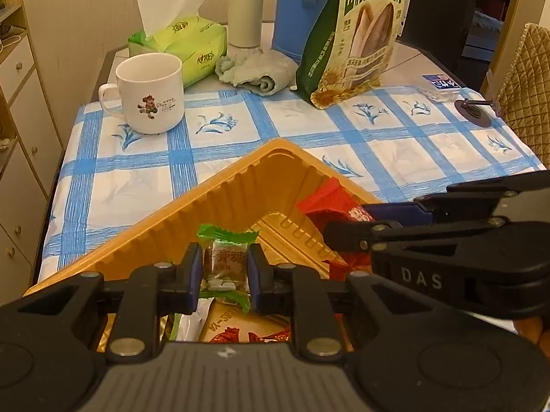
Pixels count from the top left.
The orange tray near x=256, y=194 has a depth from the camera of 31.3 cm.
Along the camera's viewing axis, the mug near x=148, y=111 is 39.2 cm out.
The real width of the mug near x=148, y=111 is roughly 10.5 cm.
